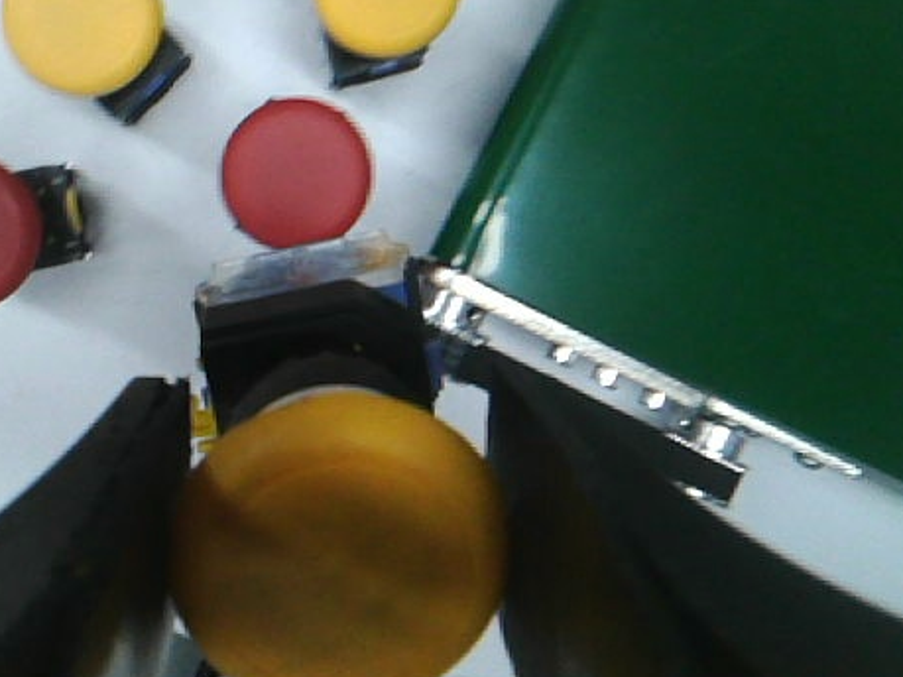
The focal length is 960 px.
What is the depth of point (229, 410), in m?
0.15
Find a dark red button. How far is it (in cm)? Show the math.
Pixel: (298, 174)
Edge pixels: (223, 173), (370, 173)
Apparent size = 370 - 223 = 147 px
Actual size: about 3.7 cm
Depth = focal length * actual size / apparent size = 960 * 3.7 / 147 = 24.2 cm
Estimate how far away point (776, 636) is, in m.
0.07
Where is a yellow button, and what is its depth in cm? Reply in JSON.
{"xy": [83, 8], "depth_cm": 23.4}
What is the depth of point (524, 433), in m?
0.11
